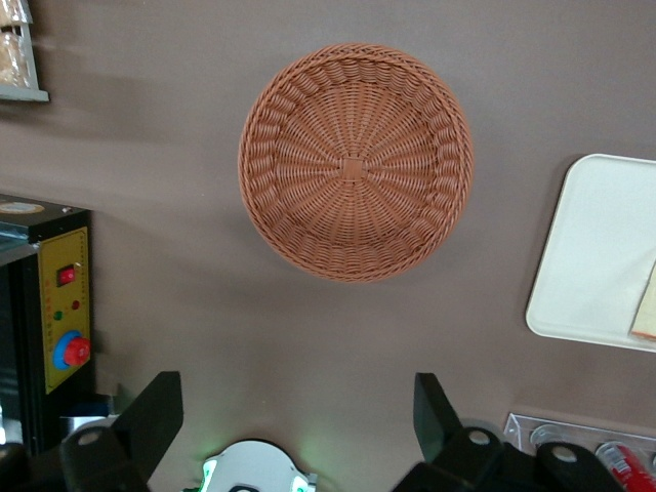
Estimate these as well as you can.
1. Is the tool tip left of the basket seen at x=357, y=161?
Yes.
